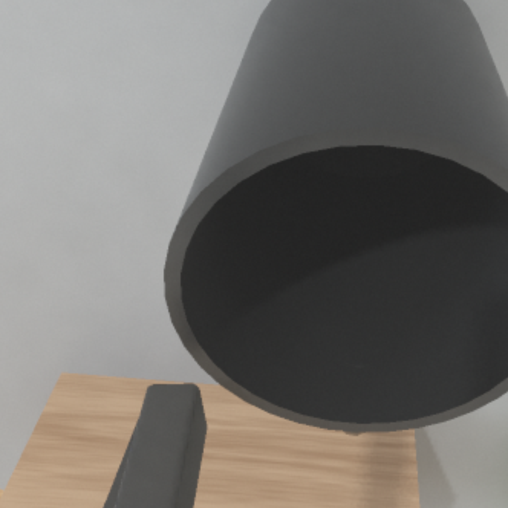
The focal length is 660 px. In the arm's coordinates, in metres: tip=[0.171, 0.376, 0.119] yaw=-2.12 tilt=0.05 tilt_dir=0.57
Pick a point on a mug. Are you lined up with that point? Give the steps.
Mug: pixel (367, 231)
Spot straight below the gripper: (421, 130)
Error right in the image ~ -0.016 m
Error up in the image ~ -0.018 m
Image right, in the arm's axes = (cos(yaw), sin(yaw)) = (cos(-2.12), sin(-2.12)) = (-0.522, -0.853)
Image up, in the arm's axes = (-sin(yaw), cos(yaw)) = (0.853, -0.522)
Move = error right * image right + error up * image up = -0.016 * (-0.522, -0.853) + (-0.018) * (0.853, -0.522) = (-0.007, 0.023) m
Target = tip + move = (0.171, 0.376) + (-0.007, 0.023) = (0.164, 0.399) m
Length of the move = sqrt((-0.007)**2 + 0.023**2) = 0.024 m
Lined up (within 0.02 m)? 0.024 >= 0.02, so no
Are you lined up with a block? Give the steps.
Block: pixel (242, 485)
Spot straight below the gripper: (421, 130)
Error right in the image ~ -0.061 m
Error up in the image ~ -0.129 m
Image right, in the arm's axes = (cos(yaw), sin(yaw)) = (cos(-2.12), sin(-2.12)) = (-0.522, -0.853)
Image up, in the arm's axes = (-sin(yaw), cos(yaw)) = (0.853, -0.522)
Move = error right * image right + error up * image up = -0.061 * (-0.522, -0.853) + (-0.129) * (0.853, -0.522) = (-0.078, 0.119) m
Target = tip + move = (0.171, 0.376) + (-0.078, 0.119) = (0.093, 0.495) m
Length of the move = sqrt((-0.078)**2 + 0.119**2) = 0.142 m
Lined up (within 0.02 m)? 0.142 >= 0.02, so no
